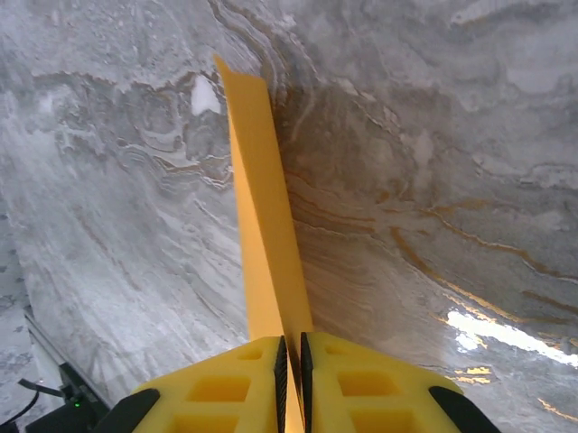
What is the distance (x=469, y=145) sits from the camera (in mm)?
94

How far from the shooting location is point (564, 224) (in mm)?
84

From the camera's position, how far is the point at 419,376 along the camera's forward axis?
66 mm

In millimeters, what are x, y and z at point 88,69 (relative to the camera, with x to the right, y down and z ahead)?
(-135, -99, 234)

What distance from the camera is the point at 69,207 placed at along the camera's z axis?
1.080 ft

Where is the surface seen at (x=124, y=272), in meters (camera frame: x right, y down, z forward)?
(-0.130, 0.044, 0.274)

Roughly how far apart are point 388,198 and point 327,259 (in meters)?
0.036

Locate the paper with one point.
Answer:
(262,207)

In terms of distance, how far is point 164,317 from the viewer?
24.4cm

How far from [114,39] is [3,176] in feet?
1.374

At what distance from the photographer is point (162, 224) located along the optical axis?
0.215 m

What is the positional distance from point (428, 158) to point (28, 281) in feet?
2.065

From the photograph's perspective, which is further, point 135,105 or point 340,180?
point 135,105

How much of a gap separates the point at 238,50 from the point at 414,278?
10.9cm

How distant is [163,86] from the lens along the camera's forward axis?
0.595ft

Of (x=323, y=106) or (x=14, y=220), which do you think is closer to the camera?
(x=323, y=106)

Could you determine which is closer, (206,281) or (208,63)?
(208,63)

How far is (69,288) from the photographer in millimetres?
393
